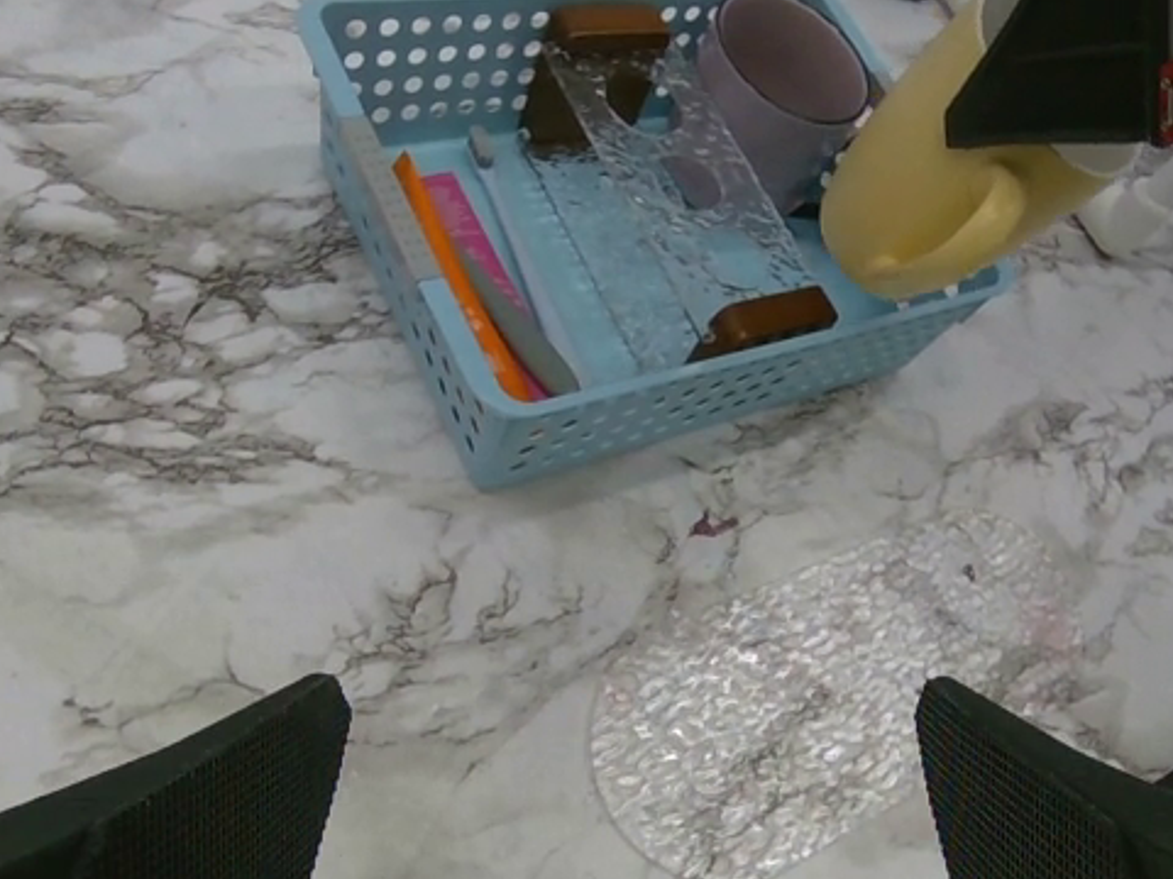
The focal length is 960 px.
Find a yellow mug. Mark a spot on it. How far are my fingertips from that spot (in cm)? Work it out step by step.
Where the fingertips would meet: pixel (629, 699), depth ≈ 14.9 cm
Yellow mug: pixel (922, 213), depth ≈ 34.7 cm
Forward = object depth - fingertip depth = 34.7 - 14.9 = 19.8 cm
Right of the fingertips ≈ 9.8 cm
Down from the fingertips ≈ -15.2 cm
Straight-line distance = sqrt(forward^2 + right^2 + down^2) = sqrt(19.8^2 + 9.8^2 + (-15.2)^2) = 26.8 cm
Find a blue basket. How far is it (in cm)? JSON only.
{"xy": [428, 64], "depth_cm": 44.2}
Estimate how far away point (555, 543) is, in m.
0.428
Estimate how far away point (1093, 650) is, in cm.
52.1
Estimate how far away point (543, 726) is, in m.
0.394
